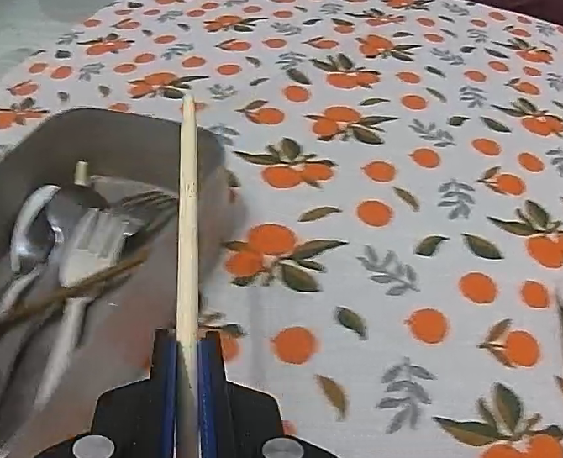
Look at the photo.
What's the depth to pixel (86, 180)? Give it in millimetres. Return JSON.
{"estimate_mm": 307}
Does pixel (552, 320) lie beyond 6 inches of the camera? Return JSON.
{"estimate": true}
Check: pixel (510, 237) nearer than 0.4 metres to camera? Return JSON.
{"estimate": true}
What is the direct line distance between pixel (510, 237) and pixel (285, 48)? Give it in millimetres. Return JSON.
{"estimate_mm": 279}
